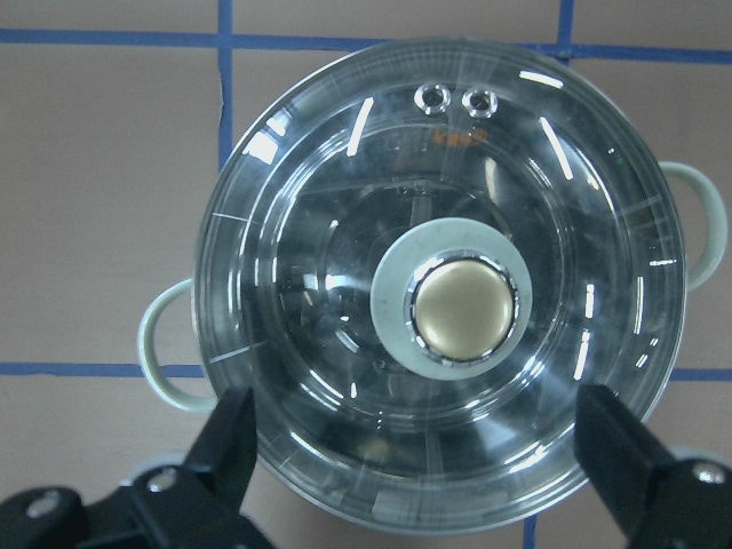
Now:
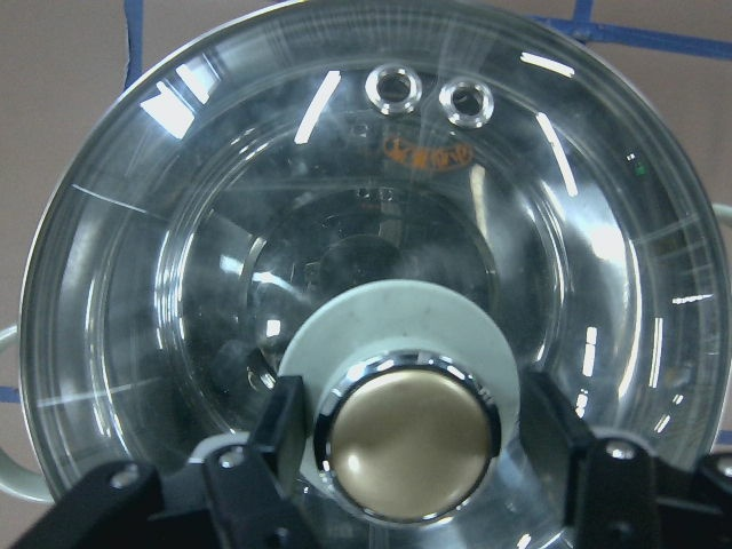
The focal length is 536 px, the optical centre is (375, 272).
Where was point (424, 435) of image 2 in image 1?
[474, 298]
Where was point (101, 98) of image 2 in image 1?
[203, 134]
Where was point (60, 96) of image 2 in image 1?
[172, 135]
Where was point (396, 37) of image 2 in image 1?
[431, 66]
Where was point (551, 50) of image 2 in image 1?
[534, 65]
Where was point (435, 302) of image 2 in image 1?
[472, 227]
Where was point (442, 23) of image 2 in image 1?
[460, 54]
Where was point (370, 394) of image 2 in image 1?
[436, 276]
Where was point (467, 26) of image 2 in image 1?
[477, 55]
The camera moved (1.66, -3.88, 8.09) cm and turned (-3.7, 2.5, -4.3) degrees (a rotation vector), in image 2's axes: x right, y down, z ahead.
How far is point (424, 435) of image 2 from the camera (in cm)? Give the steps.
Match in image 1: (474, 298)
Lens distortion: small
With the camera's turn undone = (474, 298) rotated by (3.7, -2.5, 4.3) degrees = (449, 270)
Parallax in y = 270 - 435 = -165 px
Pixels from centre = 270 - 272 = -2 px
Depth = (focal length · move down - pixels from centre · move ahead) / parallax = (536 · (-3.88) - (-2) · 8.09) / (-165) = (-2079.68 - (-16.18)) / (-165) = -2063.5 / (-165) = 12.5 cm
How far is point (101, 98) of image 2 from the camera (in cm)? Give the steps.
Match in image 1: (203, 134)
Lens distortion: small
With the camera's turn undone = (203, 134) rotated by (3.7, -2.5, 4.3) degrees = (186, 80)
Parallax in x = 186 - 101 = 85 px
Pixels from centre = 186 - 375 = -189 px
Depth = (focal length · move right - pixels from centre · move ahead) / parallax = (536 · 1.66 - (-189) · 8.09) / 85 = (889.76 - (-1529.01)) / 85 = 2418.77 / 85 = 28.5 cm
